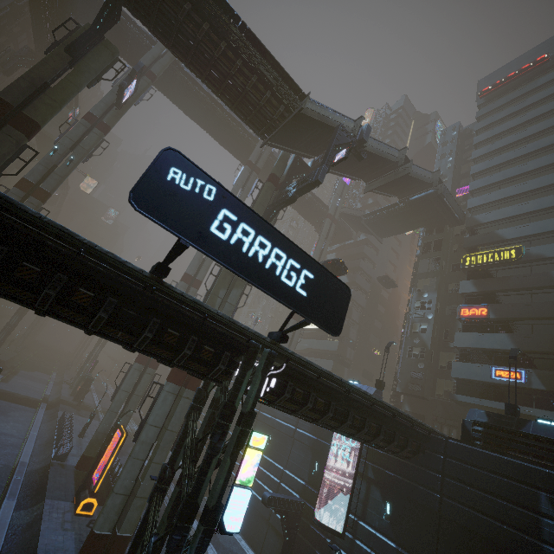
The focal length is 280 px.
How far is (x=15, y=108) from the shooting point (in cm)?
1510

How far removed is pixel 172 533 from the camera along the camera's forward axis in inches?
333

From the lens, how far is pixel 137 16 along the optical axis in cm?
1756

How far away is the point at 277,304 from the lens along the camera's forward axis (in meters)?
69.5

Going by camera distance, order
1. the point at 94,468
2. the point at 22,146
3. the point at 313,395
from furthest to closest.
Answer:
the point at 94,468 > the point at 22,146 > the point at 313,395

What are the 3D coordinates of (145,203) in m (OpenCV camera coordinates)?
(-3.11, -1.73, 6.56)

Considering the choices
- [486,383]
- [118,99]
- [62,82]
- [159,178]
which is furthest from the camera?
[118,99]

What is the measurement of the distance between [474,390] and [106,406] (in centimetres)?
5419

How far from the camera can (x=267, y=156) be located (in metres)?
39.4

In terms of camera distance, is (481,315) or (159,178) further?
(481,315)

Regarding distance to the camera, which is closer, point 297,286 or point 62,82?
point 297,286

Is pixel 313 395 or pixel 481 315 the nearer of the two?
pixel 313 395

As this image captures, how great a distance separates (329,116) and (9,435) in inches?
1641

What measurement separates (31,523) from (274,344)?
19544mm

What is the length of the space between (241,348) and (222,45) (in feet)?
62.5

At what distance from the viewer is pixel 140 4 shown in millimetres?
16719

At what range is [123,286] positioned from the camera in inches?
313

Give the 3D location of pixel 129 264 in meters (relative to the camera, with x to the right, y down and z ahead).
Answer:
(-3.98, -0.34, 7.46)

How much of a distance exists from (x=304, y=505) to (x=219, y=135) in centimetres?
4398

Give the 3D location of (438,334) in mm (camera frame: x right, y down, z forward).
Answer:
(18650, 6650, 32000)

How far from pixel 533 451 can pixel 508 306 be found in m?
16.1

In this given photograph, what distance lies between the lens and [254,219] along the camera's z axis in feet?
27.4

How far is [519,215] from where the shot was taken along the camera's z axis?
96.1ft
